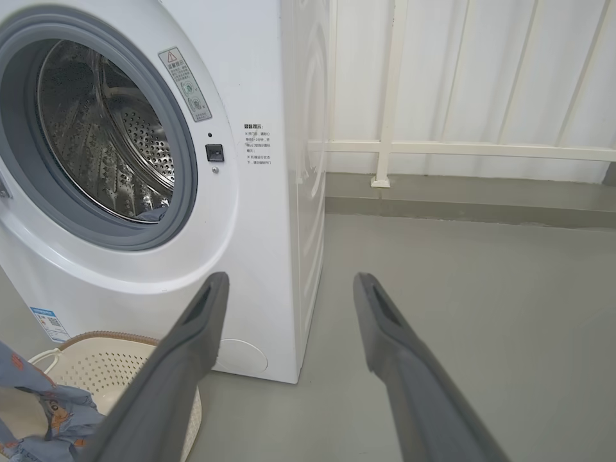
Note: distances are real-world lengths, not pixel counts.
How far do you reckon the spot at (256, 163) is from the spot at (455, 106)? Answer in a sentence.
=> distance from the spot at (256, 163) to the spot at (455, 106) is roughly 95.2 centimeters
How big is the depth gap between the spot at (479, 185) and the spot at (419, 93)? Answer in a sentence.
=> From the camera, the spot at (479, 185) is more distant than the spot at (419, 93) by 16.1 centimeters.
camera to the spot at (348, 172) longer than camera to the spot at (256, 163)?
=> Yes
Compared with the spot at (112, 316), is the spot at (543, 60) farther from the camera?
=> Yes
